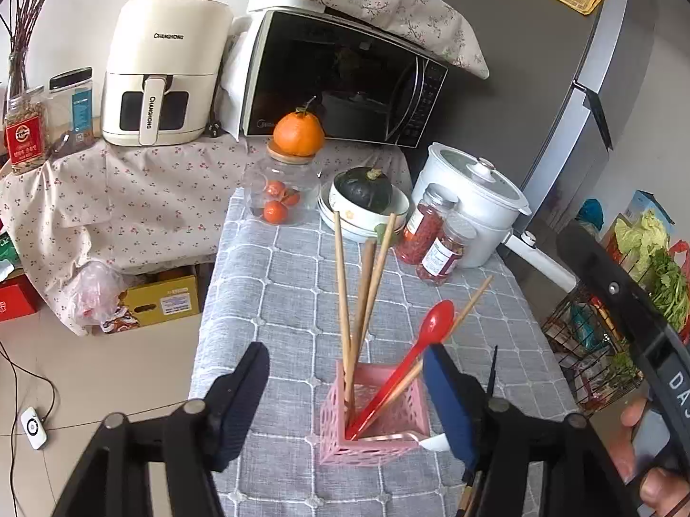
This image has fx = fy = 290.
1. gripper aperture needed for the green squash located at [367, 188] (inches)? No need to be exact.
Probably around 4 inches.
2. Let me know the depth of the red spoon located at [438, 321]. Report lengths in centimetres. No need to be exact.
About 23 centimetres.
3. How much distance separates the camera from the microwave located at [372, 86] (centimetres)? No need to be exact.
52 centimetres from the camera.
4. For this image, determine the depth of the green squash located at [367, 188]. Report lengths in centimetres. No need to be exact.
About 49 centimetres.
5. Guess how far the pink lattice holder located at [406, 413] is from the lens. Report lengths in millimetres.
Around 239 millimetres.
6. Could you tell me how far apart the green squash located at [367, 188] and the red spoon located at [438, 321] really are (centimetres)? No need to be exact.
Somewhere around 32 centimetres.
